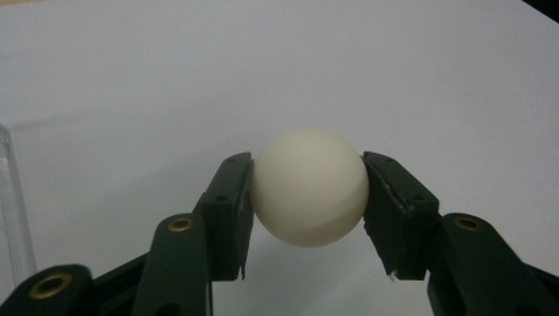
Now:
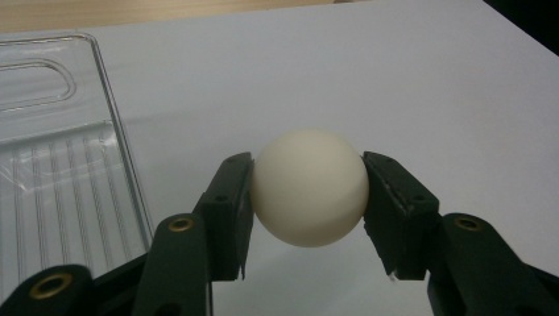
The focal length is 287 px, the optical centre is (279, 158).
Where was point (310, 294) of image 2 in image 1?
out of view
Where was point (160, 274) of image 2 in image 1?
on the gripper
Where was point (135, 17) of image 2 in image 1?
out of view
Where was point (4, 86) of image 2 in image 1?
out of view
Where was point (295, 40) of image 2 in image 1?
[247, 13]
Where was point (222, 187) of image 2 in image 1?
on the gripper
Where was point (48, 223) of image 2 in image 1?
out of view
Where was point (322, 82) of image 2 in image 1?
[280, 61]
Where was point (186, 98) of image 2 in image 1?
[102, 91]
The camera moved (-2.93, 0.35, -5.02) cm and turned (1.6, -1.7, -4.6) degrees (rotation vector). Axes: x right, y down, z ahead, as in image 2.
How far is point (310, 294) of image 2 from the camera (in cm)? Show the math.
Same point in image 1: out of view, so can't triangulate
Estimated depth ≈ 17.9 cm
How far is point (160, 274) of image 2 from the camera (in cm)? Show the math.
Same point in image 1: it moves with the camera, so can't triangulate
Estimated depth ≈ 5.4 cm
